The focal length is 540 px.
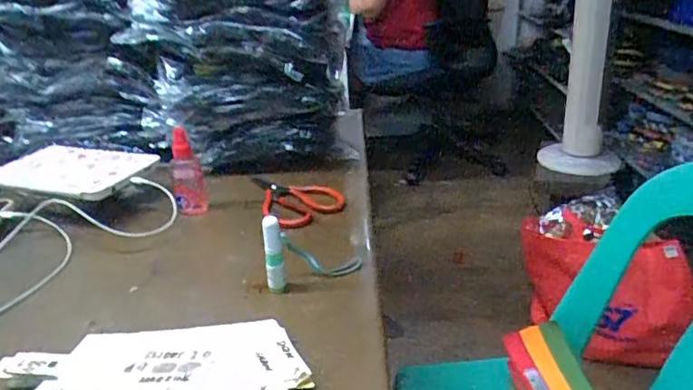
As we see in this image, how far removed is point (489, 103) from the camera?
2680 mm

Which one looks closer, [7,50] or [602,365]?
[7,50]

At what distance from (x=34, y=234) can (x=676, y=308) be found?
1.42 meters

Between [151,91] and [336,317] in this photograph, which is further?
[151,91]

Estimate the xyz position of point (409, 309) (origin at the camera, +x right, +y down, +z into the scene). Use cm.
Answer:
(19.3, 35.1, 165.0)

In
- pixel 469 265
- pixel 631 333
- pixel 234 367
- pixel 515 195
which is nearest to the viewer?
pixel 234 367

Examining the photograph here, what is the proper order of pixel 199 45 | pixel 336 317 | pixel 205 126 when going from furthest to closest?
pixel 205 126 > pixel 199 45 > pixel 336 317

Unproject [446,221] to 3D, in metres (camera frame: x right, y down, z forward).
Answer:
(0.433, 0.116, 2.328)

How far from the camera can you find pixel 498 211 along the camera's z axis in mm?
2206

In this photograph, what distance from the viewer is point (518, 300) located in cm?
160.4

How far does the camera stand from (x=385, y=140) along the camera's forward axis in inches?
104.91

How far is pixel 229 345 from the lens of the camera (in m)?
0.47

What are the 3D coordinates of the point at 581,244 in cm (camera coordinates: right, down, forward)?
(63.9, 13.4, 146.4)

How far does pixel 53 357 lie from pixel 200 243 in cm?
23.6

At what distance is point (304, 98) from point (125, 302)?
370 mm

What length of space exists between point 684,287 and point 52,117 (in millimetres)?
1446

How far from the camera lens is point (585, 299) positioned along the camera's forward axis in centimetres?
79.4

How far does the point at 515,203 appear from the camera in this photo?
2.12 metres

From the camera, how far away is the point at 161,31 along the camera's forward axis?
731 millimetres

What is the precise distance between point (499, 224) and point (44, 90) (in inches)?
72.08

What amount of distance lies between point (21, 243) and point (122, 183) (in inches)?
5.57

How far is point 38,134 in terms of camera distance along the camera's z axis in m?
0.87

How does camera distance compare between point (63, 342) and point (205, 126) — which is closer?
point (63, 342)
